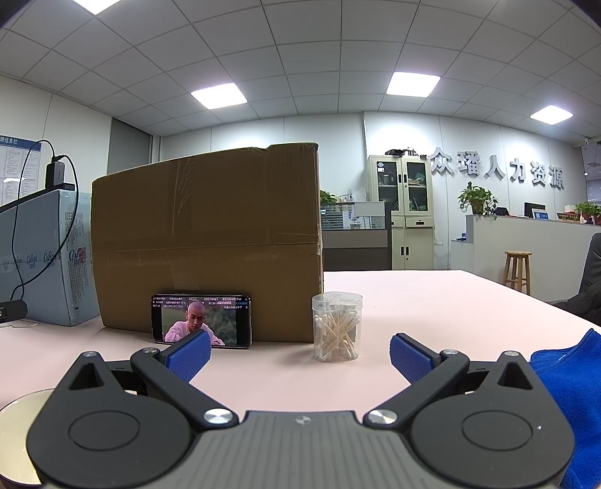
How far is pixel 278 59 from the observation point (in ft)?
7.545

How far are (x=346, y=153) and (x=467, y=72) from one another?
2.143 meters

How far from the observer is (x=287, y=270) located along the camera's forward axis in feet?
1.262

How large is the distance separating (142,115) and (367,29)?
3114mm

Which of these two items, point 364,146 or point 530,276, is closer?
point 530,276

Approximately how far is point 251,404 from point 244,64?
312.4 centimetres

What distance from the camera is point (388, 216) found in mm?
2202

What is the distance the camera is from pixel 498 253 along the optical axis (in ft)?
7.632

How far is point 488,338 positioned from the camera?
13.73 inches

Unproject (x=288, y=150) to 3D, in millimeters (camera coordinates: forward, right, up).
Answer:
(369, -18, 162)

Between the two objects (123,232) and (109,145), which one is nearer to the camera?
(123,232)

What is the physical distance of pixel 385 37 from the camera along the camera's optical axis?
184.4 centimetres

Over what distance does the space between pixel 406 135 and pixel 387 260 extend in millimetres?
2550

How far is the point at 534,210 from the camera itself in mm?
2323

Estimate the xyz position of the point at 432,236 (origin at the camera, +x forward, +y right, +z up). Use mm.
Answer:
(3492, 1764, 405)

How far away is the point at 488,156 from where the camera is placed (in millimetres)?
3489

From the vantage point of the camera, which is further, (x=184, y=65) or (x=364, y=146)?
(x=364, y=146)
